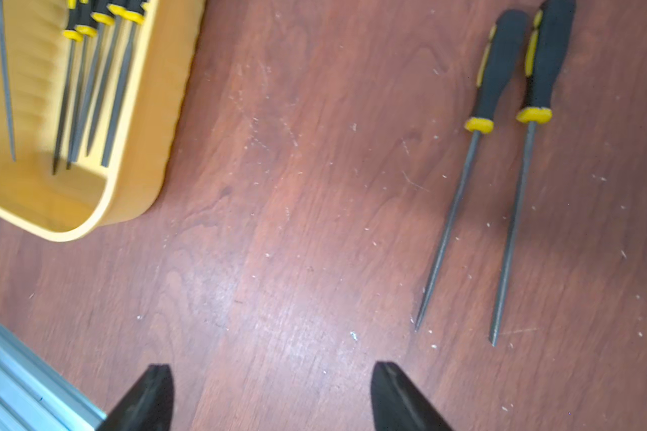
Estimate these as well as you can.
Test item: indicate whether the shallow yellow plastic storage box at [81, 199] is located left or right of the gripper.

left

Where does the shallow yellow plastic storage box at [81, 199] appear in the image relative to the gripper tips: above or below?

above

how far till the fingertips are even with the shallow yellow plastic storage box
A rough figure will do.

about 19 cm

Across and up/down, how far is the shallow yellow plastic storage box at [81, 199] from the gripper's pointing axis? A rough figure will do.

left: 17 cm; down: 5 cm

